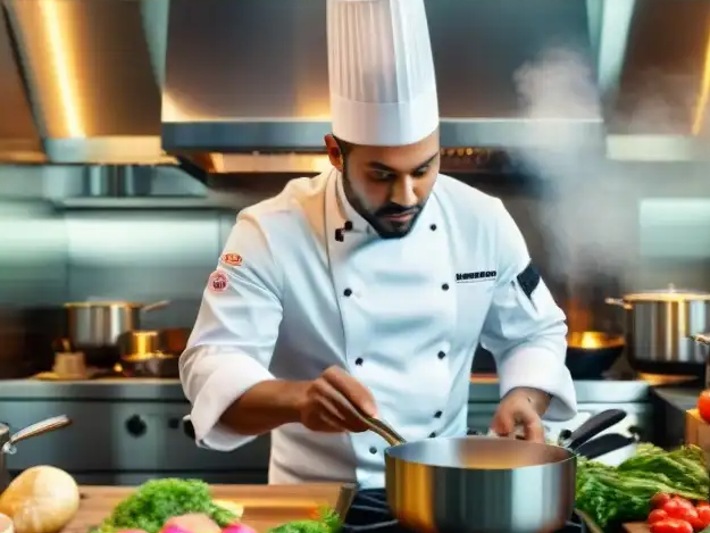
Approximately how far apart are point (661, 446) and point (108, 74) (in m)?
2.43

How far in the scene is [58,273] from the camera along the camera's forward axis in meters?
4.34

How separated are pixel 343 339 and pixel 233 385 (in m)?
0.41

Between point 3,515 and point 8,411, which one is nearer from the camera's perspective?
point 3,515

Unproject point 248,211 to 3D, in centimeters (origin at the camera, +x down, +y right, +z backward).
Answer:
(-12, -24, -242)

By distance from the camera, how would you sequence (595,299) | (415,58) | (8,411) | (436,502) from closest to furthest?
(436,502), (415,58), (8,411), (595,299)

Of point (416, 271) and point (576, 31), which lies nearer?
point (416, 271)

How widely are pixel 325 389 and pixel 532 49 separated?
231cm

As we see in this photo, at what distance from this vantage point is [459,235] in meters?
2.43

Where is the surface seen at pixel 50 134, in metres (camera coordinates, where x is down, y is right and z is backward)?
(-0.50, -1.16, -4.06)

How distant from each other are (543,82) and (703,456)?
197cm

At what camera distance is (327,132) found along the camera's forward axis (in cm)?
360

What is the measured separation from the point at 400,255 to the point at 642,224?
2.35 m

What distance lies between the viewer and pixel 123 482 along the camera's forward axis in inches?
147

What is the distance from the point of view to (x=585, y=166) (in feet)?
14.3

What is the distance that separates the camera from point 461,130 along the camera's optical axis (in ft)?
11.9

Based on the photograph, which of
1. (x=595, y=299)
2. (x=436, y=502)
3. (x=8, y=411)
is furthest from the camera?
(x=595, y=299)

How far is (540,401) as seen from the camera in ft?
7.16

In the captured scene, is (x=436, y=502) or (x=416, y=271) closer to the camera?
(x=436, y=502)

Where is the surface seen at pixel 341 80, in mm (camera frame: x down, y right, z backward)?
(-367, -27, -2107)

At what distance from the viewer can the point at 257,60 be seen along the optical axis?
147 inches

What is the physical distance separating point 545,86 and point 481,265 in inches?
58.8

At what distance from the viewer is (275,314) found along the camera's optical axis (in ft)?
7.53
